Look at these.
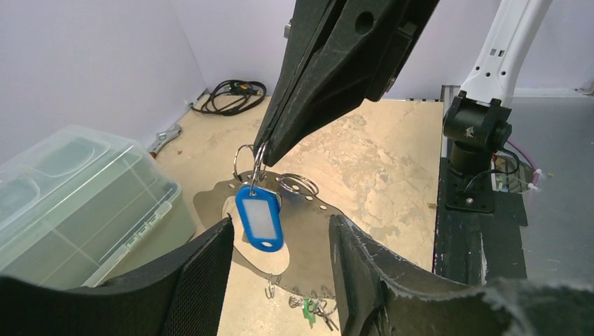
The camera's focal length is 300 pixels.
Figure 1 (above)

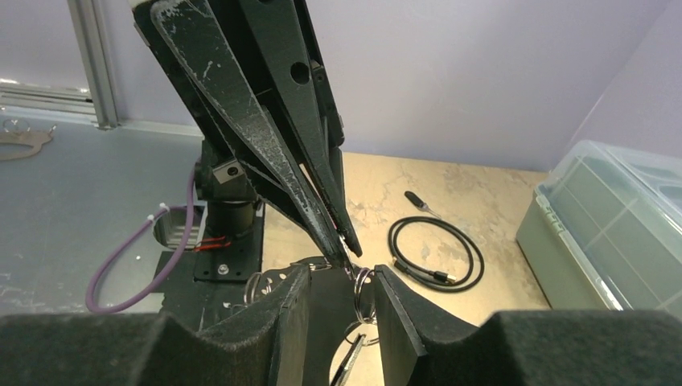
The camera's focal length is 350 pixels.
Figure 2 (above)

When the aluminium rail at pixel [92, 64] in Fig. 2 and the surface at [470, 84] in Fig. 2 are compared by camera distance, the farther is the surface at [470, 84] in Fig. 2.
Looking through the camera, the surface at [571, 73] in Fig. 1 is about 0.63 meters away.
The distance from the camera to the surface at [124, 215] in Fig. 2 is 0.50 meters.
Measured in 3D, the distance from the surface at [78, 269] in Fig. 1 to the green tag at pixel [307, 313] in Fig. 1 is 0.30 meters.
